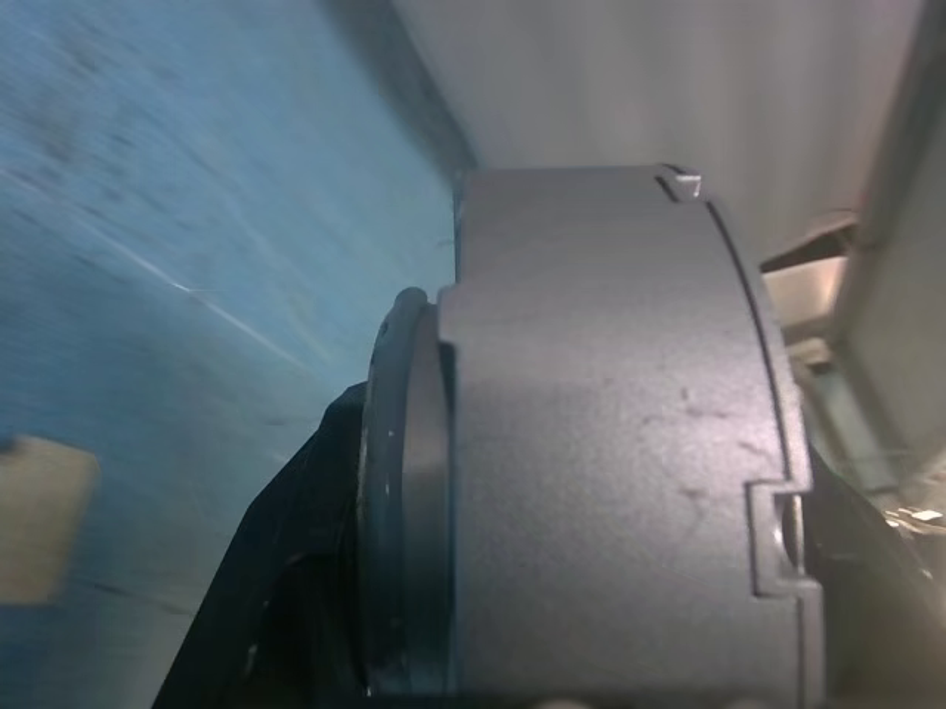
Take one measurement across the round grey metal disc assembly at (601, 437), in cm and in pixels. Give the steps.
Actual span ≈ 4.6 cm
Edges: (364, 437), (803, 437)
Span in the image = 803 − 364 = 439 px
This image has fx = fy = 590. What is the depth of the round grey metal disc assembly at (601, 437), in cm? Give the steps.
Distance = focal length × actual span / span in the image = 590 × 4.6 / 439 = 6.2 cm
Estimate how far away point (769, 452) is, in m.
0.059
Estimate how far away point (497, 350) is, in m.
0.061
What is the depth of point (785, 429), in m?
0.060
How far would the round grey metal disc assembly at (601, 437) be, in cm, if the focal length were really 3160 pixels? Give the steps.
Distance = focal length × actual span / span in the image = 3160 × 4.6 / 439 = 33.1 cm
